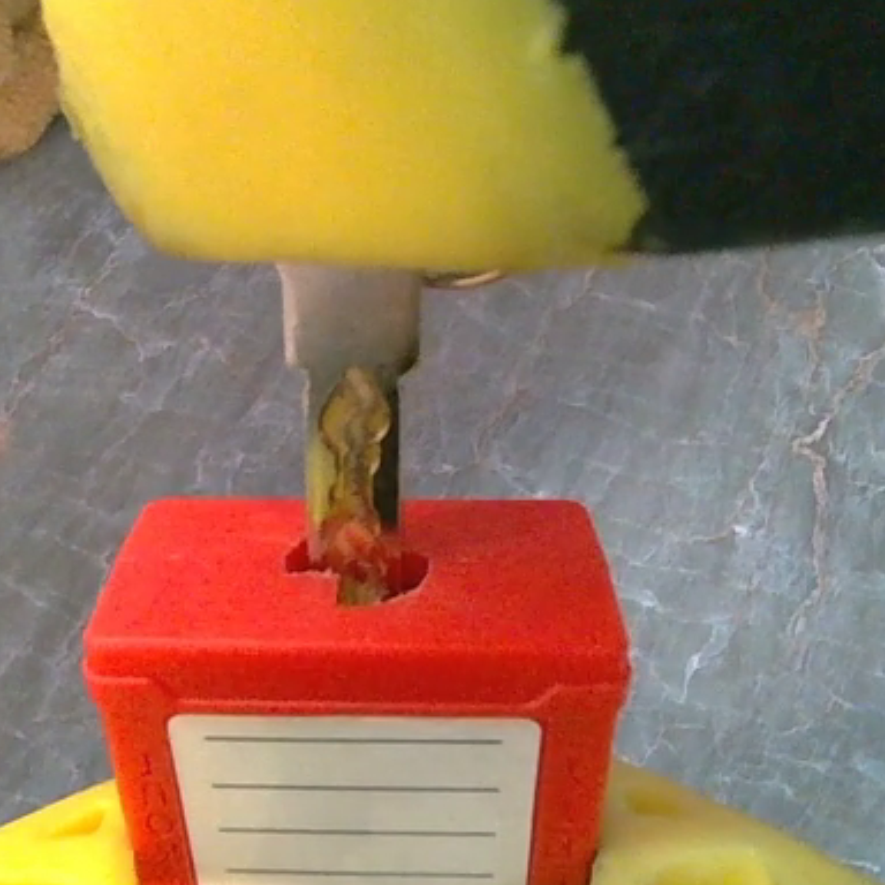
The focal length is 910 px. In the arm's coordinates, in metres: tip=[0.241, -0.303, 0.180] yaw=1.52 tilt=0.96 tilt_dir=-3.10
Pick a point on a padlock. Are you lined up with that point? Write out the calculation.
Padlock: at (356, 736)
Where the gripper would land if it went straight down: (373, 819)
Gap right in the picture ~ 0.004 m
Gap up in the picture ~ 0.001 m
Picture right, in the arm's axes = (cos(yaw), sin(yaw)) = (cos(1.52), sin(1.52)) = (0.051, 0.999)
Picture up, in the arm's axes = (-sin(yaw), cos(yaw)) = (-0.999, 0.051)
Move = gap right * picture right + gap up * picture up = 0.004 * (0.051, 0.999) + 0.001 * (-0.999, 0.051) = (-0.001, 0.004) m
Goal = tip + move = (0.241, -0.303) + (-0.001, 0.004) = (0.240, -0.299) m
Distance to move = sqrt((-0.001)**2 + 0.004**2) = 0.004 m
Lined up (within 0.02 m)? 0.004 < 0.02, so yes
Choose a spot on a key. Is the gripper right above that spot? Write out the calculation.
Key: at (356, 425)
Where the gripper would land if it went straight down: (373, 819)
Gap right in the picture ~ 0.006 m
Gap up in the picture ~ 0.021 m
Picture right, in the arm's axes = (cos(yaw), sin(yaw)) = (cos(1.52), sin(1.52)) = (0.051, 0.999)
Picture up, in the arm's axes = (-sin(yaw), cos(yaw)) = (-0.999, 0.051)
Move = gap right * picture right + gap up * picture up = 0.006 * (0.051, 0.999) + 0.021 * (-0.999, 0.051) = (-0.021, 0.007) m
Goal = tip + move = (0.241, -0.303) + (-0.021, 0.007) = (0.220, -0.296) m
Distance to move = sqrt((-0.021)**2 + 0.007**2) = 0.022 m
Lined up (within 0.02 m)? 0.022 >= 0.02, so no
